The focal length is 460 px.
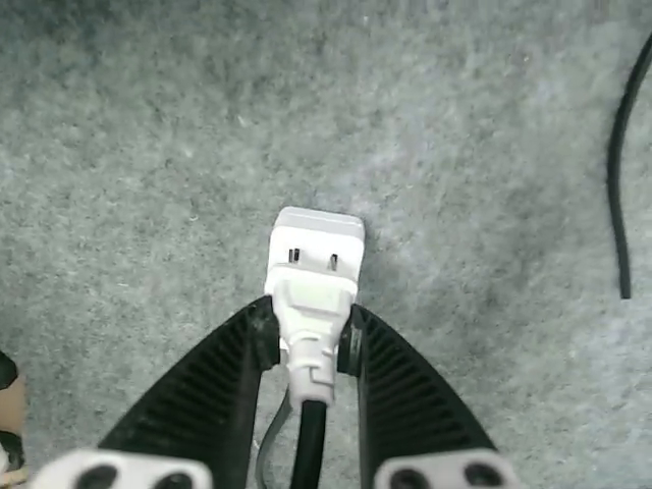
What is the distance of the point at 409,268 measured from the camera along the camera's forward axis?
0.183 metres

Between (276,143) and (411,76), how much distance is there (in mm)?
50

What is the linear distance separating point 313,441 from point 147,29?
0.128m

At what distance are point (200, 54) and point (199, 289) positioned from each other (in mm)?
88

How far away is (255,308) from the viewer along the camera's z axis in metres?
0.127

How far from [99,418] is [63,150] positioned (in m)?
0.126

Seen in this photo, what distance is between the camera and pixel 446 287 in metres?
0.187

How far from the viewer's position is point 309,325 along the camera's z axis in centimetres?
12.2

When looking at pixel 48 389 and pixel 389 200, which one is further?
pixel 48 389

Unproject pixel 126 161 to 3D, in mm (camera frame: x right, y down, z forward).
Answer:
(-67, -28, 161)

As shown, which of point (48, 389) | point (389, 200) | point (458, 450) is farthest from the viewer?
point (48, 389)

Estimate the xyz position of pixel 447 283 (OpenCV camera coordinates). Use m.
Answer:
(0.051, 0.017, 0.186)

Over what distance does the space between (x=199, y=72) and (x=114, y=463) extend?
4.62 inches

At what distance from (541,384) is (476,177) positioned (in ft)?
0.354

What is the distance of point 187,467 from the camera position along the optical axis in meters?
0.075

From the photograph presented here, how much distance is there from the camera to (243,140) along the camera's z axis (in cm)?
15.9

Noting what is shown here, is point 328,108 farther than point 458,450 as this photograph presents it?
Yes

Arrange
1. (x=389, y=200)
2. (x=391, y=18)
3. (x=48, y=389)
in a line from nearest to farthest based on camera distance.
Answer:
(x=391, y=18) < (x=389, y=200) < (x=48, y=389)

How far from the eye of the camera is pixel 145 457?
0.075 meters

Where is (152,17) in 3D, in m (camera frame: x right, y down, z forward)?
(-0.051, -0.068, 0.142)

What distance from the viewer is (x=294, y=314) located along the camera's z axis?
12.4cm

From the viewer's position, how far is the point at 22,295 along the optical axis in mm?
185

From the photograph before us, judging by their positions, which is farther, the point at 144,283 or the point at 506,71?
the point at 144,283
